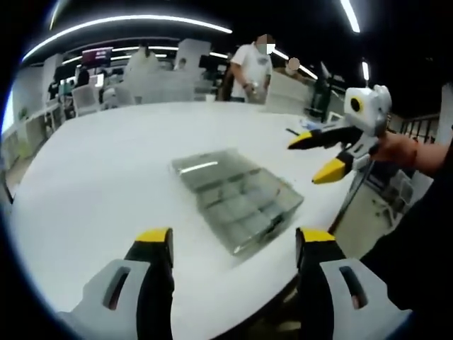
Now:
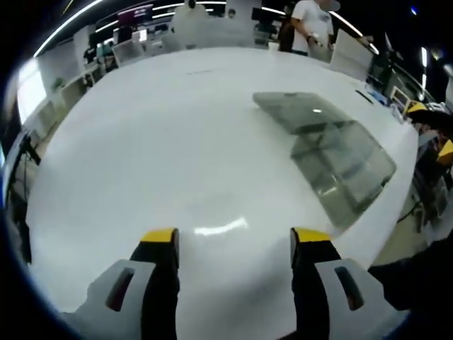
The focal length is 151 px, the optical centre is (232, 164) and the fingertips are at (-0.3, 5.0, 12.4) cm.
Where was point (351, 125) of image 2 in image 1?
[258, 173]
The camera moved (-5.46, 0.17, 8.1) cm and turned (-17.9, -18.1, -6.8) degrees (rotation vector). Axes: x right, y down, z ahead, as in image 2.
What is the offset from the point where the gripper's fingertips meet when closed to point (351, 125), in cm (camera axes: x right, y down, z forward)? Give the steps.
Same point in image 1: (258, 173)
Lens distortion: too large to triangulate
Depth by eye ≈ 19.9 cm
Right of the camera ≈ 21.1 cm
Down from the camera ≈ -6.9 cm
Offset = (right, down, depth) − fingertips = (21.1, -6.9, 19.9) − (-0.3, 5.0, 12.4) = (21.4, -11.9, 7.5) cm
Between the fingers? no
